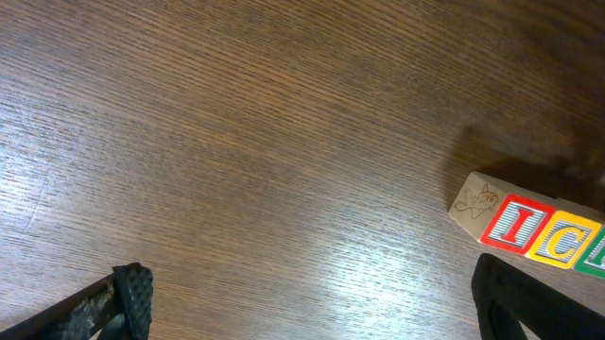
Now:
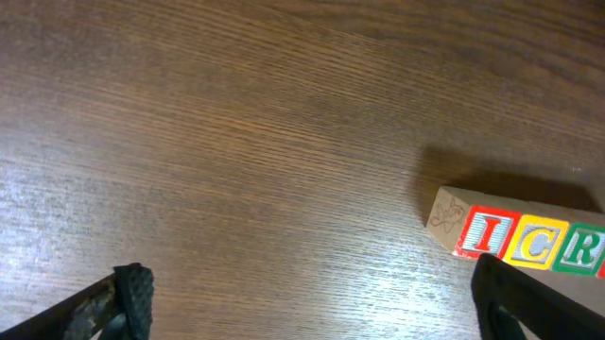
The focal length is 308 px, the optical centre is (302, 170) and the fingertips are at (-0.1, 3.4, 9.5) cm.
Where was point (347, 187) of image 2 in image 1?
[377, 159]
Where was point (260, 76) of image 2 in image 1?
[306, 25]
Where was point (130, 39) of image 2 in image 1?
out of view
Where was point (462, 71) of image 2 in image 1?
[520, 51]
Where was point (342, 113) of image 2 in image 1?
[386, 79]
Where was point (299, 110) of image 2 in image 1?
[341, 68]
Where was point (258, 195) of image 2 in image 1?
[284, 154]
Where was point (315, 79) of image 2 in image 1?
[363, 37]
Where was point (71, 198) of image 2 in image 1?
[85, 132]
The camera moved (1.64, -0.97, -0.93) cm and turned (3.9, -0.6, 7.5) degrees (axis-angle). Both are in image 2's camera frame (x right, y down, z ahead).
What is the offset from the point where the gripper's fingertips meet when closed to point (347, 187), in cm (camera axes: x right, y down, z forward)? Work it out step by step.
Same point in image 1: (377, 159)
Lens distortion: small
With the camera's turn undone = (377, 159) rotated by (-3.9, 0.6, -7.5) degrees = (380, 170)
Parallax in x = 380 - 347 = 33 px
Pixels from centre = 380 - 302 = 78 px
Depth = (focal length · move right - pixels from centre · move ahead) / parallax = (308 · 1.64 - 78 · (-0.93)) / 33 = (505.12 - (-72.54)) / 33 = 577.66 / 33 = 17.5 cm
Right of the camera = (x - centre x) · depth / focal length = (347 - 302) · 17.5 / 308 = 2.6 cm
Down from the camera = (y - centre y) · depth / focal length = (187 - 170) · 17.5 / 308 = 1.0 cm
Offset = (right, down, depth) - fingertips = (2.6, 1.0, 17.5) - (-0.1, 3.4, 9.5) = (2.7, -2.4, 8.0) cm
Is that point where the fingertips would close? no
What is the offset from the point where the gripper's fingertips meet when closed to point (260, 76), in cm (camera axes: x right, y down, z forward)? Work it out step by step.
Same point in image 1: (306, 25)
Lens distortion: small
With the camera's turn undone = (306, 25) rotated by (-3.9, 0.6, -7.5) degrees = (292, 50)
Parallax in x = 292 - 260 = 32 px
Pixels from centre = 292 - 302 = -10 px
Depth = (focal length · move right - pixels from centre · move ahead) / parallax = (308 · 1.64 - (-10) · (-0.93)) / 32 = (505.12 - 9.3) / 32 = 495.82 / 32 = 15.5 cm
Right of the camera = (x - centre x) · depth / focal length = (260 - 302) · 15.5 / 308 = -2.1 cm
Down from the camera = (y - centre y) · depth / focal length = (76 - 170) · 15.5 / 308 = -4.7 cm
Offset = (right, down, depth) - fingertips = (-2.1, -4.7, 15.5) - (-0.1, 3.4, 9.5) = (-2.0, -8.1, 6.0) cm
Is that point where the fingertips would close? no
